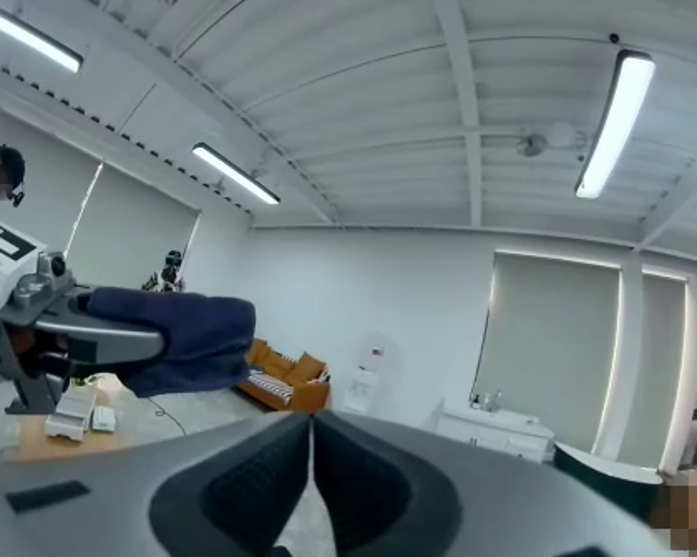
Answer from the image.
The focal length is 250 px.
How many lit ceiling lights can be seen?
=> There are three lit ceiling lights.
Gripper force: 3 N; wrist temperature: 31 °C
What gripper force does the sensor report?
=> 3 N
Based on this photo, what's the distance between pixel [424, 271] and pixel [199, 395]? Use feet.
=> 10.2 feet
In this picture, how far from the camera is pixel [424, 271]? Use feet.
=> 9.9 feet
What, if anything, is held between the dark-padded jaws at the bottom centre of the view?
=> Nothing
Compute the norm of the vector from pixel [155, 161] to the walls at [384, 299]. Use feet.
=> 12.3 feet
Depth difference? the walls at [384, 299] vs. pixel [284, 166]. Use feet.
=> 1.7 feet
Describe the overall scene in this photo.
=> This is a wide-angle view of a bright indoor room with white walls, a white ceiling and pale window blinds. A gripper fills the bottom of the view, and another one at the left has dark blue cloth on it. Furniture stands around the room, including an orange-brown sofa and a white cabinet.
